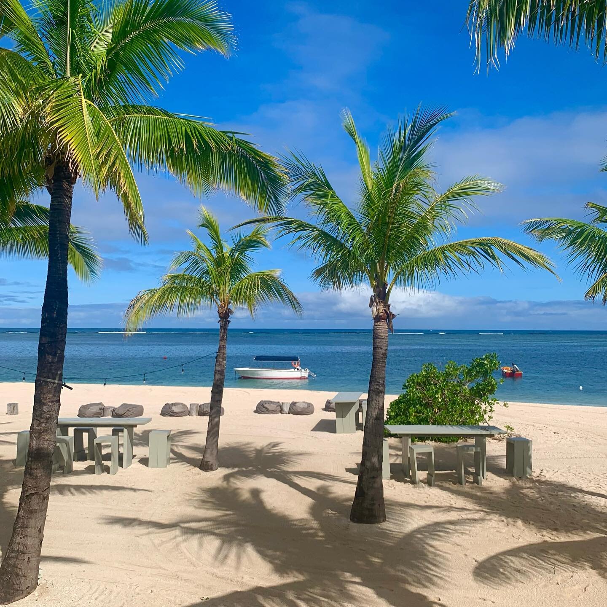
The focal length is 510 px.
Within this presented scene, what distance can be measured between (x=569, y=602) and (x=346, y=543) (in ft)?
8.13

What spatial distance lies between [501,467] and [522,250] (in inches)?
206

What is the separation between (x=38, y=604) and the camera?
4.80 metres

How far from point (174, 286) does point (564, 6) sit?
25.4 ft

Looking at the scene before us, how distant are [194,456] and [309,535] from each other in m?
4.92

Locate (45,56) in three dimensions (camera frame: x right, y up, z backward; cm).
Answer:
(-274, 262, -541)

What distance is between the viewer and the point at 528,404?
64.8 feet

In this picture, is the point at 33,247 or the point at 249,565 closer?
the point at 249,565

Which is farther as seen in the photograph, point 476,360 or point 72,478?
point 476,360

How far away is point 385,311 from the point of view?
7184 millimetres

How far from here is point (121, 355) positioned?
66562 mm

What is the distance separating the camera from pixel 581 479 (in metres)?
9.20

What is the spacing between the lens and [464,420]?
12227 millimetres

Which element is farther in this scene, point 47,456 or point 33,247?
point 33,247

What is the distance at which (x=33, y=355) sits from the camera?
2734 inches

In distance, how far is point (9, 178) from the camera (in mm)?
5961

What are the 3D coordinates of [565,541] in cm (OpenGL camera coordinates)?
(329, -299, -639)

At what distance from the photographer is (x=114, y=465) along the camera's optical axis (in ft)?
31.3

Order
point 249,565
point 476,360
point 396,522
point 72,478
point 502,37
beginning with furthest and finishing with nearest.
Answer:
point 476,360 → point 72,478 → point 396,522 → point 249,565 → point 502,37

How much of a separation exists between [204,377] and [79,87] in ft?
120

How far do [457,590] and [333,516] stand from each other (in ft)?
7.84

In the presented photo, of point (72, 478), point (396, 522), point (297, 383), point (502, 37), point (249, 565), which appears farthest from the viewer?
point (297, 383)

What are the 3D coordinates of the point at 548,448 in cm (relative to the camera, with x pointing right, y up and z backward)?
(560, -332, -1163)
